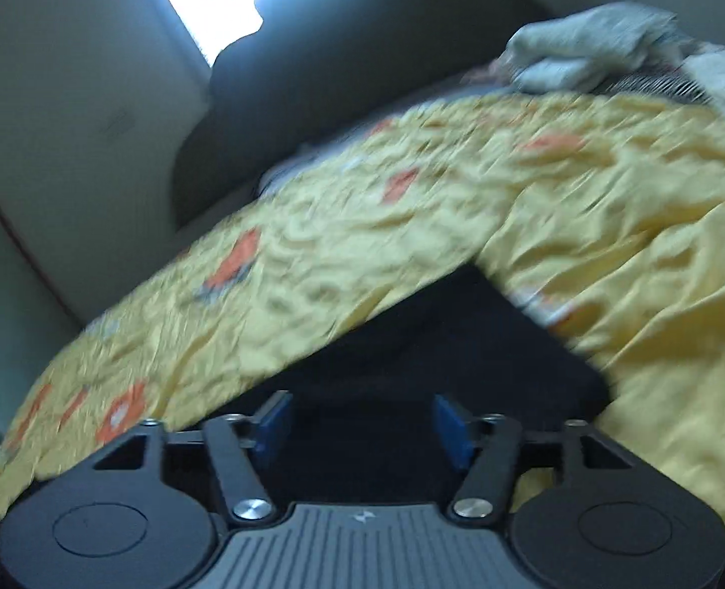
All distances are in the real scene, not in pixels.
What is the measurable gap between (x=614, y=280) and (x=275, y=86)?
1.40 metres

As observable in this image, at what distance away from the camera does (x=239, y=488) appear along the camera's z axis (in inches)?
2.35

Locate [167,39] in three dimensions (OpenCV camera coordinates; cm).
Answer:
(-75.8, -100.8, 107.0)

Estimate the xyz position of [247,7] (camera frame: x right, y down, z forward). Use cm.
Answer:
(-46.6, -116.9, 114.3)

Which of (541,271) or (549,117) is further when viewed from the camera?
(549,117)

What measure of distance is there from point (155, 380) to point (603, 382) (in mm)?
429

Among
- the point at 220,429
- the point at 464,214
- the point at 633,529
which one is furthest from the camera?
the point at 464,214

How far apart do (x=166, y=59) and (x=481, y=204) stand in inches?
56.57

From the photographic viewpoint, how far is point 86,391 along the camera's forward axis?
18.92 inches

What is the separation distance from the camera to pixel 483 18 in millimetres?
1272

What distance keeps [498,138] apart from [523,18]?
1.52 metres

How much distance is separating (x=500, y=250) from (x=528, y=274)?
0.04 meters

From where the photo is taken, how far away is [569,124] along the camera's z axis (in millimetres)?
372

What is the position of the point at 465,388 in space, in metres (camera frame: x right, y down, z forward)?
(0.048, 0.043, 0.165)

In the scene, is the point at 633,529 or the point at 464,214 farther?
the point at 464,214

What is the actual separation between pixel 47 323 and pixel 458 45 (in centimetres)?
204.0

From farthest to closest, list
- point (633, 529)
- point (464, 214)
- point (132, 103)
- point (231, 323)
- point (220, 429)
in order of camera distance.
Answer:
1. point (132, 103)
2. point (231, 323)
3. point (464, 214)
4. point (220, 429)
5. point (633, 529)

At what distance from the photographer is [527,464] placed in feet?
0.27

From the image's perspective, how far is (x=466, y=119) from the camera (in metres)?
0.58

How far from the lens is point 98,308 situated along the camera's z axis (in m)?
1.39

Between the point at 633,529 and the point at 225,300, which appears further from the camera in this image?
the point at 225,300

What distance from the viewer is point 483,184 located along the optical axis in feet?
1.16

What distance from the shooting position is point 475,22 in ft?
4.18
